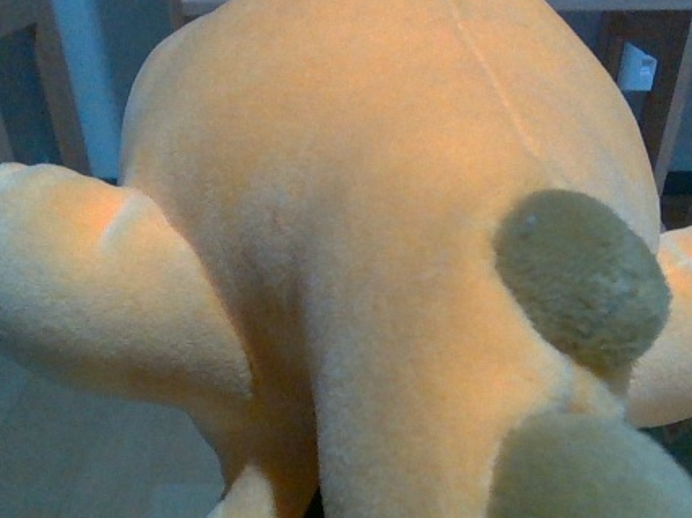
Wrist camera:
how much deeper in the frame is the point at <363, 62> than the point at <536, 280> 3.8cm
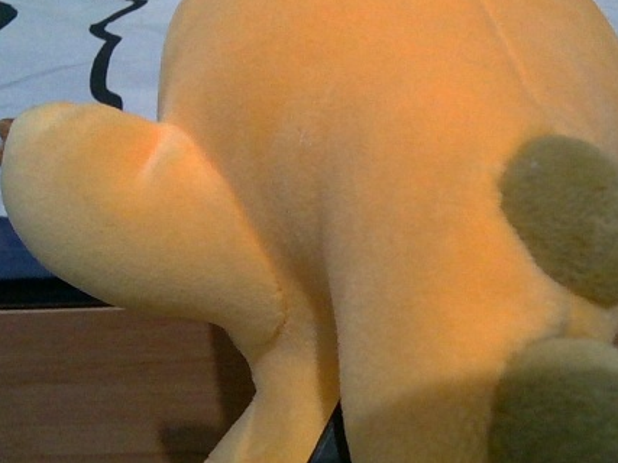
how much deeper in the frame is the point at <278, 369> than the orange plush toy @ <398, 185> 3.8cm
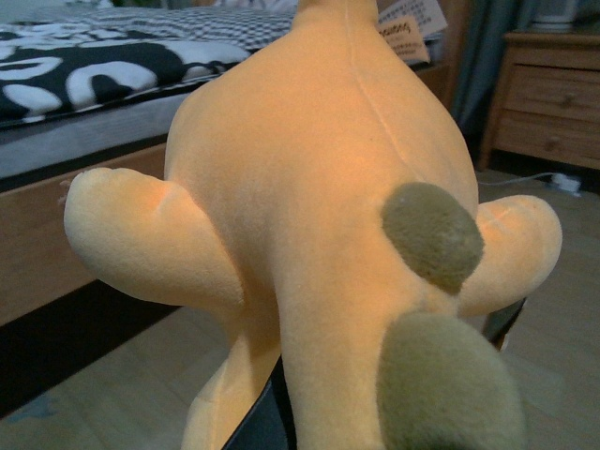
how much deeper in the frame is the point at <547, 22> than the orange-yellow plush toy @ <329, 216> 128.1cm
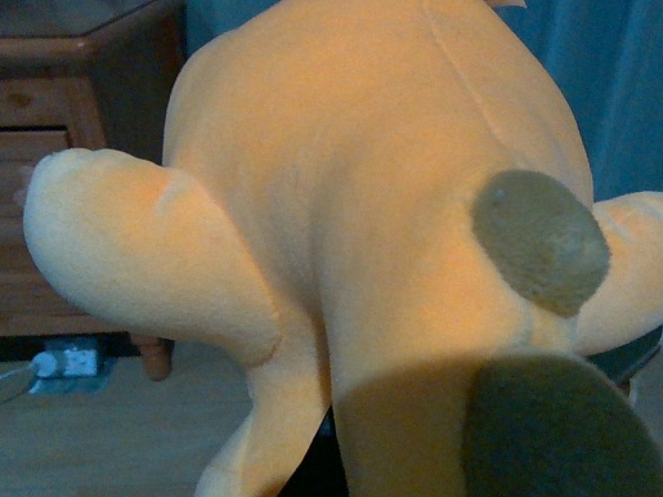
how much deeper in the frame is the point at <111, 39> than the point at <372, 67> 48.6cm
